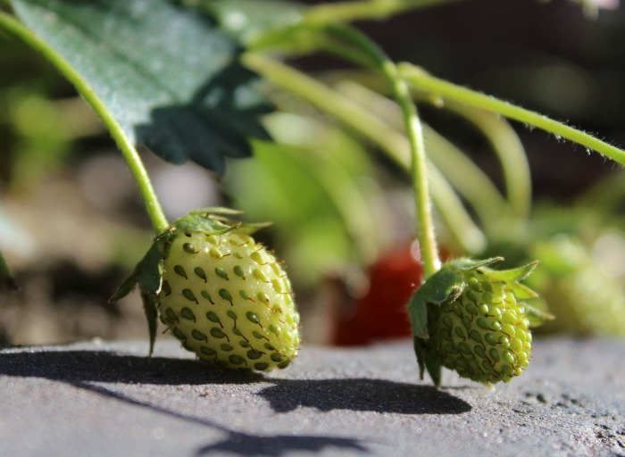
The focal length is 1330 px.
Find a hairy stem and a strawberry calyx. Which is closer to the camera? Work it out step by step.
Hairy stem: pixel (372, 135), depth ≈ 20.0 cm
Strawberry calyx: pixel (161, 248), depth ≈ 12.9 cm
Compare the depths: 12.9 < 20.0
Closer: strawberry calyx
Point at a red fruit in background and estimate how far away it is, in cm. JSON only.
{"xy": [382, 301], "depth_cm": 20.7}
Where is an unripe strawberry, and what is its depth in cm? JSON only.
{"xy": [225, 294], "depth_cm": 12.8}
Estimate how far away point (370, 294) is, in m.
0.208
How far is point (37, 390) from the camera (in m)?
0.119
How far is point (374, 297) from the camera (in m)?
0.207
